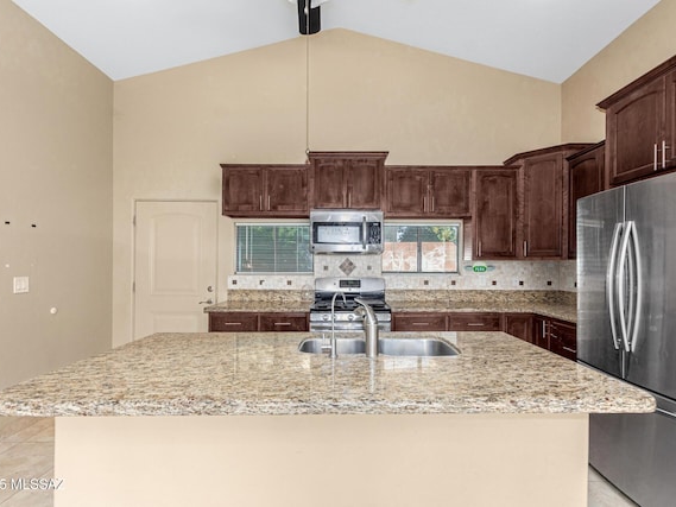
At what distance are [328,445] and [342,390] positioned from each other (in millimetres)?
314

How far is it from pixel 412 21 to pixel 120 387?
13.6 ft

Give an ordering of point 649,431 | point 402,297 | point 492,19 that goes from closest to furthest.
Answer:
point 649,431, point 492,19, point 402,297

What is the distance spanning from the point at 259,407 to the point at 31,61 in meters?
3.72

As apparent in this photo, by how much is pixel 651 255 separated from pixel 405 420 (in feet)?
5.28

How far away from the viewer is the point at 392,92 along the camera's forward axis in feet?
14.9

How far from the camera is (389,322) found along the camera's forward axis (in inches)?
151

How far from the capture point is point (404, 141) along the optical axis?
14.9 feet

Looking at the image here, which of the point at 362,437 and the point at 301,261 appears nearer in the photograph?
the point at 362,437

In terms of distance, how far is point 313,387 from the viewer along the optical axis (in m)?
1.28

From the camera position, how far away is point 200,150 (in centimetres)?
454

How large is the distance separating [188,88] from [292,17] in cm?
136

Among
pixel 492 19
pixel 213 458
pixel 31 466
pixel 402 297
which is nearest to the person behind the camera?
pixel 213 458

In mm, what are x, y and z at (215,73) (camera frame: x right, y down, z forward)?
(-1330, -1966, 4561)

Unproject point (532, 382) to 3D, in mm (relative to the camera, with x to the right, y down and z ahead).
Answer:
(620, 412, 1317)

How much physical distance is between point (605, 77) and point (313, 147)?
2.83m

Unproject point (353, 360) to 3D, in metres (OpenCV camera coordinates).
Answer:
(0.06, 0.42, 1.62)

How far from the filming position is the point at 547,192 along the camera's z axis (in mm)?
3925

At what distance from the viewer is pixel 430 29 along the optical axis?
413cm

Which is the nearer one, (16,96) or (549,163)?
(16,96)

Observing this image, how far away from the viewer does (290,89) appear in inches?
179

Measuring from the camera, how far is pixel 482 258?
413cm

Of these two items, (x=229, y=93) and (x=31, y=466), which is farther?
(x=229, y=93)
